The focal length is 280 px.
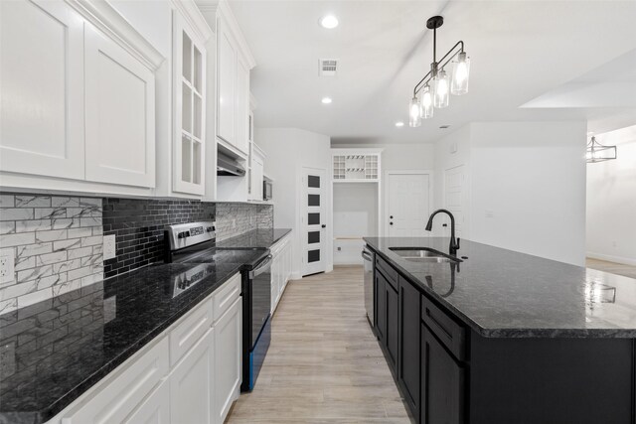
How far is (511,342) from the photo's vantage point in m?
0.99

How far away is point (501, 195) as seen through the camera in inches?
189

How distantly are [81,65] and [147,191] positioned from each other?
60 centimetres

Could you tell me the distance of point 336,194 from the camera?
6.34 meters

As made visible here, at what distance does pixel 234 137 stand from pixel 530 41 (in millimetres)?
2686

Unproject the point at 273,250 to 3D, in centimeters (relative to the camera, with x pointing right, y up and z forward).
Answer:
(-49, -43, 309)

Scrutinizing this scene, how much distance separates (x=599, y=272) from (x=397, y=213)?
15.4ft

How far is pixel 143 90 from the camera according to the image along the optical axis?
1.30 meters

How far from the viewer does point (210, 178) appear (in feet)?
6.36

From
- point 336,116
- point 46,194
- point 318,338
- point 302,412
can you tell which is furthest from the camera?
point 336,116

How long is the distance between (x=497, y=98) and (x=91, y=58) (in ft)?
14.2

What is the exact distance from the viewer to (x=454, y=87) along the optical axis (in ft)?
6.39

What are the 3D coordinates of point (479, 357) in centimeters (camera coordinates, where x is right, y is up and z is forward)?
(58, -53, 100)

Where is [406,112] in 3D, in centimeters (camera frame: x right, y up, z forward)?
(136, 152, 424)

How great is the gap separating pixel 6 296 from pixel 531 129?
6.38 m

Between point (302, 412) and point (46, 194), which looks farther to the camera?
point (302, 412)

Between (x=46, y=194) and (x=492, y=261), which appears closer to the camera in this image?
(x=46, y=194)

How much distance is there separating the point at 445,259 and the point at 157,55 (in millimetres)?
2260

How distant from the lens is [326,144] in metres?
5.58

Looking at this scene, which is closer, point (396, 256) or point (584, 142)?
point (396, 256)

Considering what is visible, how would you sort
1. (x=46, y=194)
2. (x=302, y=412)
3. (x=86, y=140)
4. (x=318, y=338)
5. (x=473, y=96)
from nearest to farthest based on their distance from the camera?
(x=86, y=140) → (x=46, y=194) → (x=302, y=412) → (x=318, y=338) → (x=473, y=96)

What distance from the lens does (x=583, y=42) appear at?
241cm

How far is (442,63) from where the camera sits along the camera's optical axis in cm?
279
